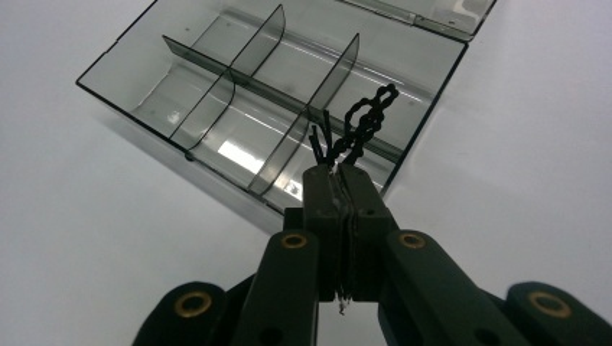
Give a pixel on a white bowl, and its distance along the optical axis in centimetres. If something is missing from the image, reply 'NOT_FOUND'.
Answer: NOT_FOUND
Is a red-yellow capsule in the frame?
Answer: No
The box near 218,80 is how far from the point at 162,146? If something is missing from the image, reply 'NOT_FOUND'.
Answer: 6.0 cm
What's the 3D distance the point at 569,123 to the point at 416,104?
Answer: 8.7 cm
